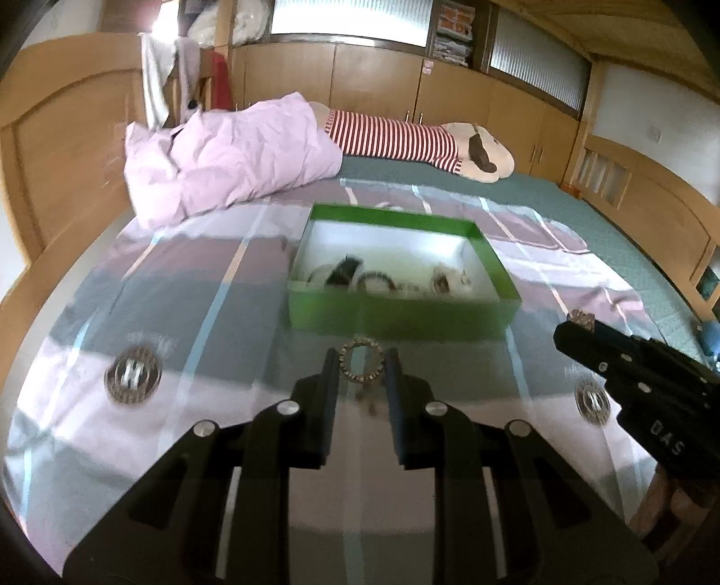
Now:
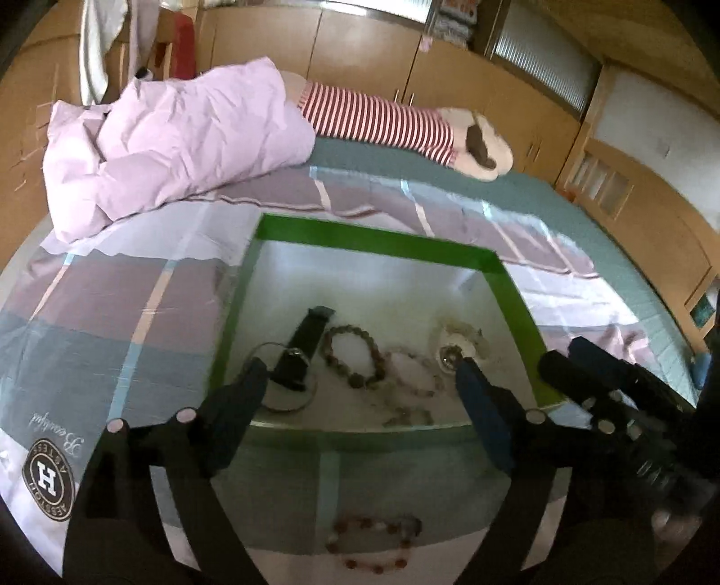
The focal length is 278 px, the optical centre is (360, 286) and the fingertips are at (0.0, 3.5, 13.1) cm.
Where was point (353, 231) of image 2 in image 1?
[374, 211]
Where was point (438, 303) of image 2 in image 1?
[438, 260]
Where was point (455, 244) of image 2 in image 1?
[448, 219]
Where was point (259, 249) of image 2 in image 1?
[312, 227]
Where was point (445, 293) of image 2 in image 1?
[443, 255]
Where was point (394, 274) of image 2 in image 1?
[405, 241]
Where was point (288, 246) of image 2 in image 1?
[330, 226]
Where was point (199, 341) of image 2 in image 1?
[275, 277]
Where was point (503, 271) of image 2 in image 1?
[483, 237]
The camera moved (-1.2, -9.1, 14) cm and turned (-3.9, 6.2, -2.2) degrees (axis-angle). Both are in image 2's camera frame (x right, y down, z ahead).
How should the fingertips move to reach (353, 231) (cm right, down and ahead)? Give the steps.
Same point in image 1: (374, 211)
Lens distortion: small
Without the rotation = (374, 211) rotated by (3.9, -6.2, 2.2) degrees = (347, 190)
Parallax in y = 190 - 231 = -41 px
Pixels from centre = 190 - 286 = -96 px
Depth = (focal length × move down - pixels from centre × move ahead) / parallax = (278 × (-9.1) - (-96) × 14) / (-41) = (-2529.8 - (-1344)) / (-41) = -1185.8 / (-41) = 28.9 cm
Right of the camera = (x - centre x) × depth / focal length = (353 - 360) × 28.9 / 278 = -0.7 cm
Down from the camera = (y - centre y) × depth / focal length = (231 - 286) × 28.9 / 278 = -5.7 cm
From the fingertips = (right, down, depth) - fingertips = (-0.7, -5.7, 28.9) - (0.0, 3.5, 13.1) = (-0.7, -9.2, 15.8) cm
Is that point where the fingertips would close? no
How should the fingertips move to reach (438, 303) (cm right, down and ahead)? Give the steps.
Same point in image 1: (438, 260)
Lens distortion: small
Without the rotation = (438, 260) rotated by (3.9, -6.2, 2.2) degrees = (408, 244)
Parallax in y = 244 - 303 = -59 px
Pixels from centre = 244 - 286 = -42 px
Depth = (focal length × move down - pixels from centre × move ahead) / parallax = (278 × (-9.1) - (-42) × 14) / (-59) = (-2529.8 - (-588)) / (-59) = -1941.8 / (-59) = 32.9 cm
Right of the camera ≈ 9.5 cm
Down from the camera ≈ 2.1 cm
From the fingertips = (right, down, depth) - fingertips = (9.5, 2.1, 32.9) - (0.0, 3.5, 13.1) = (9.5, -1.4, 19.8) cm
Is that point where the fingertips would close? no
